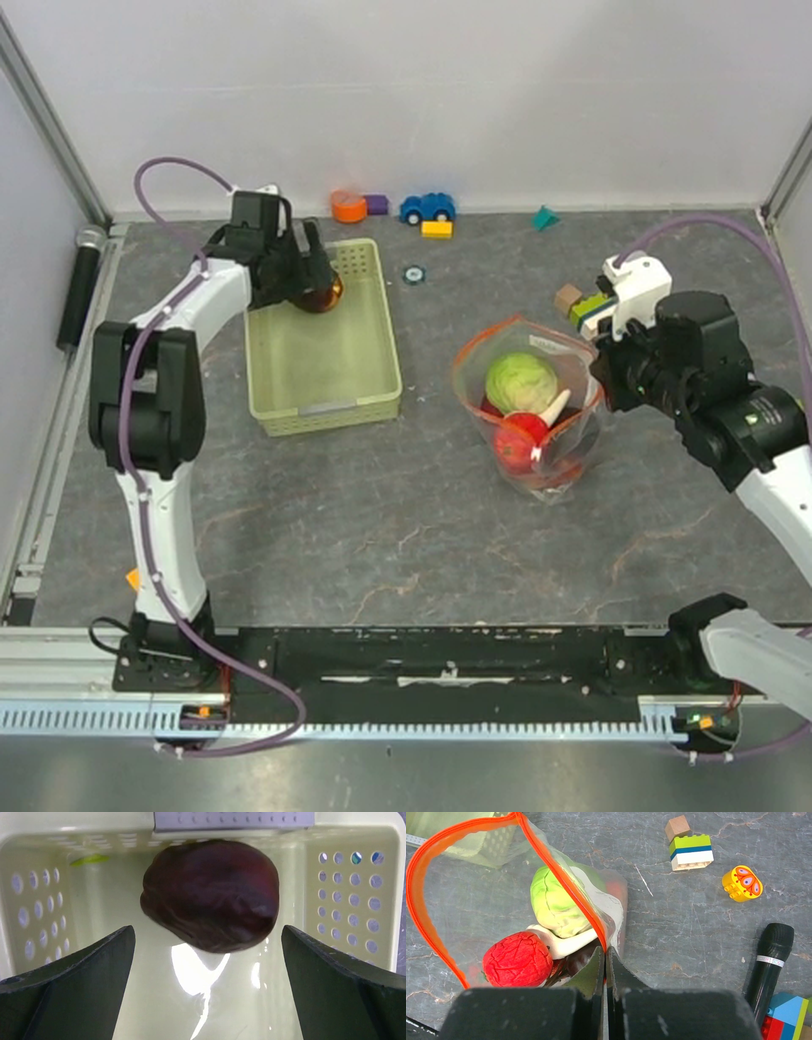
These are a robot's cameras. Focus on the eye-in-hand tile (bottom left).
The lateral correction needed for the basket at (64, 812) is to the left.
